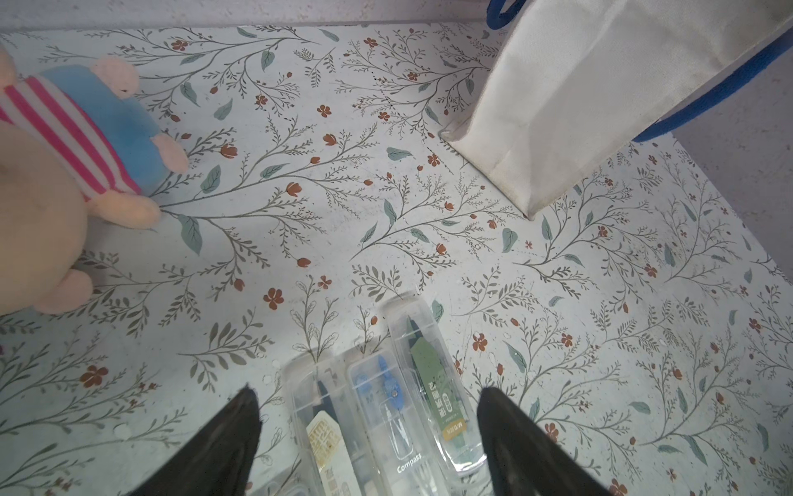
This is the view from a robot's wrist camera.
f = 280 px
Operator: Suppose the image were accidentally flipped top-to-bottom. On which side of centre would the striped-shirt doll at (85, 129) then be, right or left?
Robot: left
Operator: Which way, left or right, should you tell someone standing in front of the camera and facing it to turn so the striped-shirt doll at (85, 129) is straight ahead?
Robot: right
